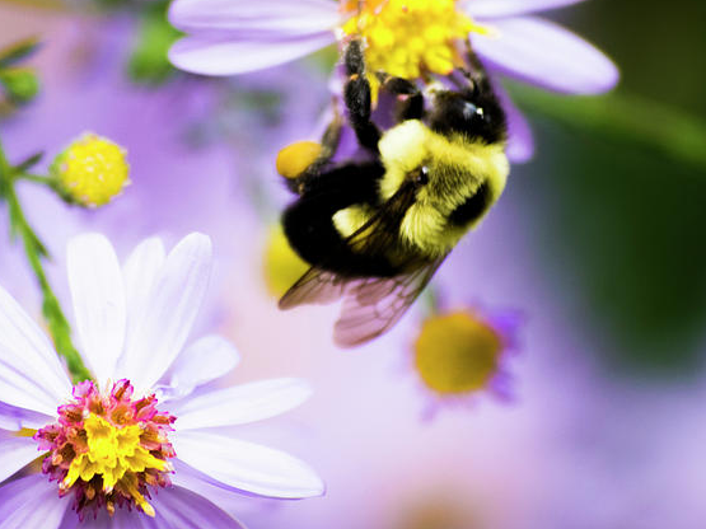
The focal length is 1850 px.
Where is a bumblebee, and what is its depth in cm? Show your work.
Pixel: (392, 196)
Endpoints: (333, 336), (476, 59)
Size in the image = √((476 - 333)² + (336 - 59)²) = 312 px
Actual size ≈ 1.5 cm
Distance from the camera = focal length · actual size / size in the image = 1850 · 1.5 / 312 = 8.9 cm
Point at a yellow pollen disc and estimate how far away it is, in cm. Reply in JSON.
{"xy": [408, 20], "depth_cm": 9.2}
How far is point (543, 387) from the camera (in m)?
0.136
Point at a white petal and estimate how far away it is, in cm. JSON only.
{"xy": [253, 12], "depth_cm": 8.7}
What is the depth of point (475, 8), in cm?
9.2
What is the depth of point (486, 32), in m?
0.092
